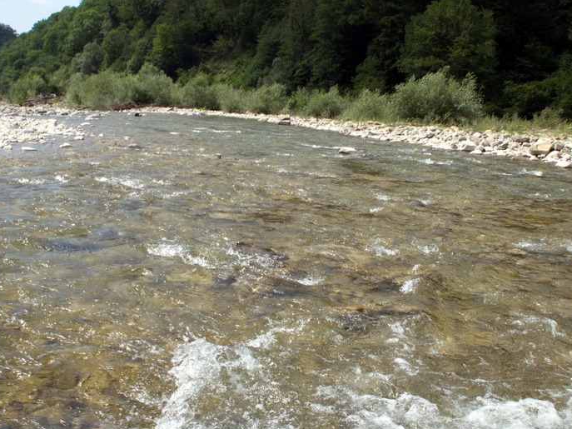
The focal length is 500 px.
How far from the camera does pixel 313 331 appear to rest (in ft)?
12.2

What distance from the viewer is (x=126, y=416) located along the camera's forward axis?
108 inches

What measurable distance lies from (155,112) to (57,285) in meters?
28.6

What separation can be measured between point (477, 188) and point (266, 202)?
13.8 feet

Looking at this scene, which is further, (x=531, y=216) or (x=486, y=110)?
(x=486, y=110)

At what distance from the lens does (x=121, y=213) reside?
6.71 metres

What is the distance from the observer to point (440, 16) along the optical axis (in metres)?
31.6

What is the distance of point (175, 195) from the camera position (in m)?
7.94

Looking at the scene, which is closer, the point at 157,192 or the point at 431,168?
the point at 157,192

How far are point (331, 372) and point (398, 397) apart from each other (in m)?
0.46

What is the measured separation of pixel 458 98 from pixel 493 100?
10830 mm

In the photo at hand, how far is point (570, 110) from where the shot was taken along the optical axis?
84.8ft

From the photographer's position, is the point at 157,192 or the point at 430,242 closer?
the point at 430,242

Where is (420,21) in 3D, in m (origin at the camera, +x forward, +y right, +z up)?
(32.97, 8.87, 12.65)

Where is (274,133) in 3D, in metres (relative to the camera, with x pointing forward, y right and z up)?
(19.56, -0.43, 3.12)

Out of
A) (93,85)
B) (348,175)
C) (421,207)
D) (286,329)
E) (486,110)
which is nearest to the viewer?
(286,329)

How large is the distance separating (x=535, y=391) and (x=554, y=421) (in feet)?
0.98

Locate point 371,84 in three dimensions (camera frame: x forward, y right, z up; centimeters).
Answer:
(3613, 619, 931)

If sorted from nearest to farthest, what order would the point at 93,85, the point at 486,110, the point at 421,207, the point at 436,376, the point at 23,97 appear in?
the point at 436,376
the point at 421,207
the point at 486,110
the point at 93,85
the point at 23,97

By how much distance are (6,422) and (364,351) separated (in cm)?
215

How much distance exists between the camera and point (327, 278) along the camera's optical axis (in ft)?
15.6

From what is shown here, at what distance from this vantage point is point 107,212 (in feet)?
22.2

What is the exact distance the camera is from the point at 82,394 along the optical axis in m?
2.90
